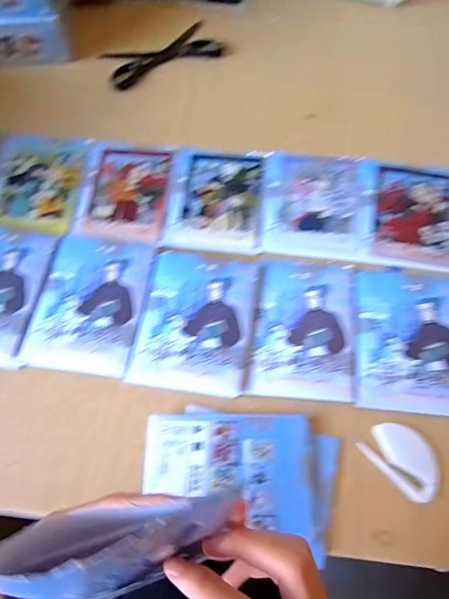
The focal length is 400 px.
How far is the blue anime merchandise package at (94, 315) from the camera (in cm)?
41.3
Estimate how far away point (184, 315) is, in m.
0.399
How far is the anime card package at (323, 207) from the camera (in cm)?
45.6
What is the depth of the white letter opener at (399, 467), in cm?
35.9
